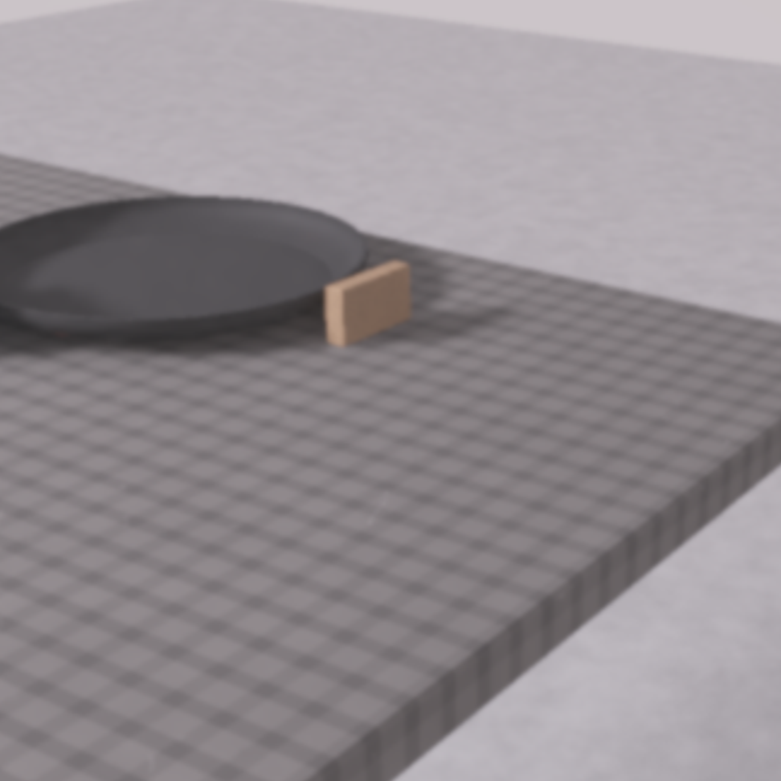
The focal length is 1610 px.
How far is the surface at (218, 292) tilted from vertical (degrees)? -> 90 deg
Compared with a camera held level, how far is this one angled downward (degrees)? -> 22 deg
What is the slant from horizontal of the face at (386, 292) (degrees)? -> 90 deg
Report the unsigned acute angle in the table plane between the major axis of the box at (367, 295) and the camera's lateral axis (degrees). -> 50 deg
